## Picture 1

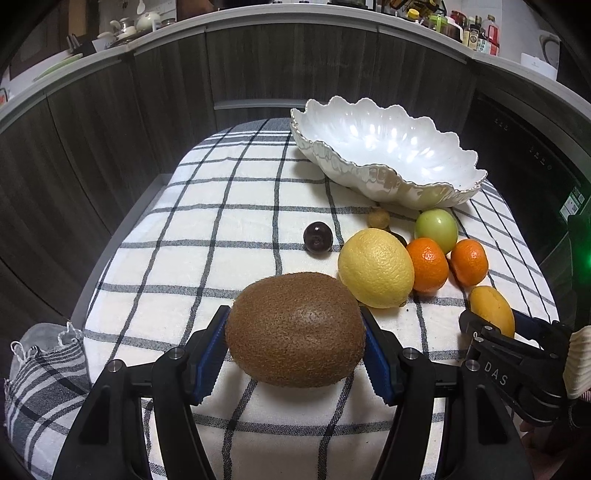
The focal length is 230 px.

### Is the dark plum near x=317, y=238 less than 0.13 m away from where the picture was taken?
no

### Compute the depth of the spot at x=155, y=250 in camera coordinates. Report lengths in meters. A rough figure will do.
0.20

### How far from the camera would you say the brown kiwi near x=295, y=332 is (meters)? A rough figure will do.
0.08

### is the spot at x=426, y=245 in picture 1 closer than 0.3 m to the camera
yes

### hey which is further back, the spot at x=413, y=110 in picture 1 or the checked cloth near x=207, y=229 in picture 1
spot at x=413, y=110 in picture 1

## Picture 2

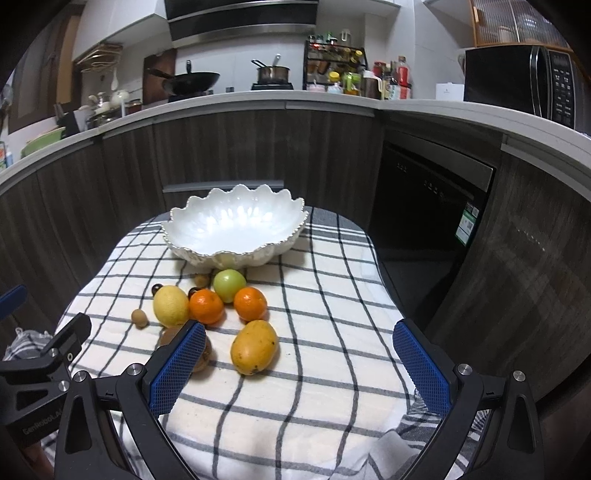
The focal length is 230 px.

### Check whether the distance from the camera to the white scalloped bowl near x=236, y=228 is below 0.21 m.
no

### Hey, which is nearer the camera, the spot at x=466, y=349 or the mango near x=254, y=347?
mango near x=254, y=347

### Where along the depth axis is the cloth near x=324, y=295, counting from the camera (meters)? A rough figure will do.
0.34

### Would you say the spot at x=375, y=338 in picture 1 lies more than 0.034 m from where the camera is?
yes

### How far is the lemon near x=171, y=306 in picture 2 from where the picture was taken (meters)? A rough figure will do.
0.25

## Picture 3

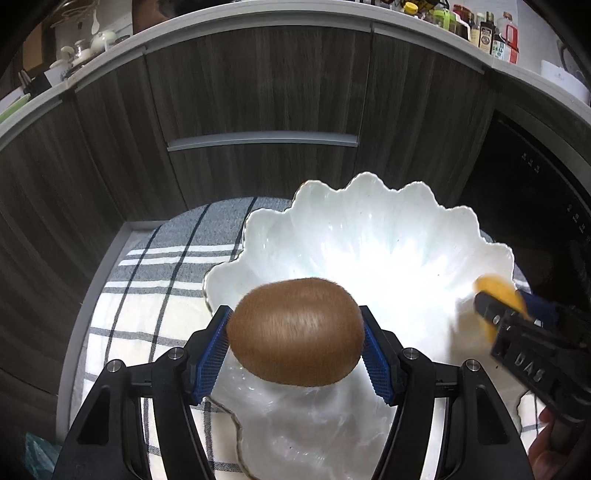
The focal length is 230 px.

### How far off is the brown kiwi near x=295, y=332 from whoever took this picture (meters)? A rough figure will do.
0.08

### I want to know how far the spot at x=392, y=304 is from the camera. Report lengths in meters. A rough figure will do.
0.19

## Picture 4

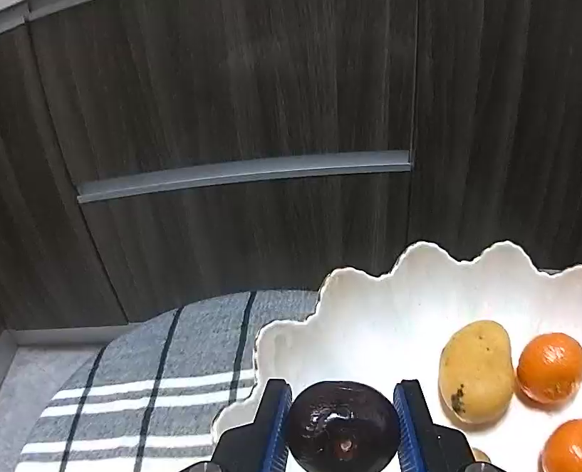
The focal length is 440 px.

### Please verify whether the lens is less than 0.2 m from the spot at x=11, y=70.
no

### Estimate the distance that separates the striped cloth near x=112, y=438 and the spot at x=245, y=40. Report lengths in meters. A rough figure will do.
0.53

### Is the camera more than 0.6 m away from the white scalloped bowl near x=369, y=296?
no

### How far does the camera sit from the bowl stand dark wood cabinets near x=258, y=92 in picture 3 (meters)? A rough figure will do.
0.47

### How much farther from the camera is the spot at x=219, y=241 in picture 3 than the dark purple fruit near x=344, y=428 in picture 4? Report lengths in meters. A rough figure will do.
0.16

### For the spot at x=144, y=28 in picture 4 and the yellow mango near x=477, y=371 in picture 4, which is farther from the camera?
spot at x=144, y=28 in picture 4

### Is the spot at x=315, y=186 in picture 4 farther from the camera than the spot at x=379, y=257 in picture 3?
yes

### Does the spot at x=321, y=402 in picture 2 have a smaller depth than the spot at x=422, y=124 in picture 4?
yes

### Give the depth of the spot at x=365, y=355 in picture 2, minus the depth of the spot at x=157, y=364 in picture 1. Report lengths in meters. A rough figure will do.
0.19

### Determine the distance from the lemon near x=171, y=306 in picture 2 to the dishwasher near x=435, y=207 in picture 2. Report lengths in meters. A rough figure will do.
0.59

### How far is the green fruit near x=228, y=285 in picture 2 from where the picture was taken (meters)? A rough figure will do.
0.30

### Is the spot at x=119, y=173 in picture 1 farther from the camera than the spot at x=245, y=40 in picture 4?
yes

